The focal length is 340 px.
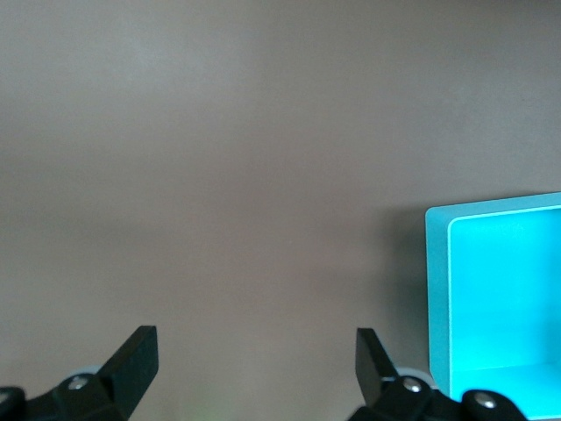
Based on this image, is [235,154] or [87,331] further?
[87,331]

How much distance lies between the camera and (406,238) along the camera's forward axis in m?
0.536

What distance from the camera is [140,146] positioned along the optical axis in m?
0.511

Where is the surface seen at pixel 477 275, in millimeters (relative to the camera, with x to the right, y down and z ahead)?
(317, 104, 549)

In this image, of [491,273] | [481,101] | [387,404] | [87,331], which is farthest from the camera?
[87,331]

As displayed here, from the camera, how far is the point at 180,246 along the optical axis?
547mm

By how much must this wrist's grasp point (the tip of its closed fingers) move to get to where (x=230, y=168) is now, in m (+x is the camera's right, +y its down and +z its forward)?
(-0.069, -0.125, 0.353)

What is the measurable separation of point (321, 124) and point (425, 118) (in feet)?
0.502

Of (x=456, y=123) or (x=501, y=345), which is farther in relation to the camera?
(x=501, y=345)

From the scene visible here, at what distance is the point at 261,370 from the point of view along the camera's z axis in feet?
1.957

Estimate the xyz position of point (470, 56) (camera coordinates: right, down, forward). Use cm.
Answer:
(26.5, -21.9, 47.5)

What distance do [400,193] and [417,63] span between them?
0.187 m

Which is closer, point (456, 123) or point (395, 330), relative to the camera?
point (456, 123)

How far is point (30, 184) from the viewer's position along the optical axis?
528 millimetres

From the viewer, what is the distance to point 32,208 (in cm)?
53.7

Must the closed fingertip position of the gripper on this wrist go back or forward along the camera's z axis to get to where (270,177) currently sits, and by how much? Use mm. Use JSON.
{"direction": "forward", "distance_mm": 355}

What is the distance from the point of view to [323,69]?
0.482 meters

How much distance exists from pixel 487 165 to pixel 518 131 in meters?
0.064

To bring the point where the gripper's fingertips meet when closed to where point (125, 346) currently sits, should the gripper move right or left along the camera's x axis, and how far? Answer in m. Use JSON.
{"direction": "left", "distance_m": 0.049}

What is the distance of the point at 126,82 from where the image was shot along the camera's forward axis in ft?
1.609

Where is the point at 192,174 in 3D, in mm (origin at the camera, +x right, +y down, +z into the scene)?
(-138, -57, 519)

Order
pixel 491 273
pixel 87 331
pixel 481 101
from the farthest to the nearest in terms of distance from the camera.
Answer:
pixel 87 331, pixel 491 273, pixel 481 101

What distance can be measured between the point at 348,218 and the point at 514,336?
357mm

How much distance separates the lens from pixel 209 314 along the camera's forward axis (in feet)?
1.880

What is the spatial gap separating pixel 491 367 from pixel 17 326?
2.718 feet

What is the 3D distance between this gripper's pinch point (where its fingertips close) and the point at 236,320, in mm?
435

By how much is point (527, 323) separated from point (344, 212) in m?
0.370
